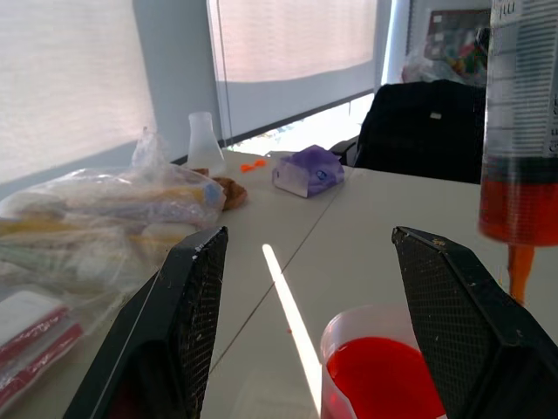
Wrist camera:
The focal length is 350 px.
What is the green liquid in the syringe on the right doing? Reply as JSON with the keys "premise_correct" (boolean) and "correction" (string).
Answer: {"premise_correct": false, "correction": "The liquid in the syringe is red, not green."}
Compute the norm of the vector from pixel (234, 350) to pixel (17, 46). Give it in millimeters. Roughly is fine. Reply in plain English.
Answer: The actual distance between pixel (234, 350) and pixel (17, 46) is close to 702 millimeters.
How far does the camera sit from pixel (154, 303)? Give it in millimeters. Roughly is fine. Reply in plain English.
Answer: In camera coordinates, pixel (154, 303) has a depth of 64 millimeters.
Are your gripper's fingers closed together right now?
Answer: No, there is a wide gap between my two fingers.
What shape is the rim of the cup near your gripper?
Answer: The cup's rim is round.
Estimate the distance between the camera and the syringe @ (523, 131). Give it in millimeters. Roughly is fine. Reply in plain English.
Answer: Looking through the camera, the syringe @ (523, 131) is about 146 millimeters away.
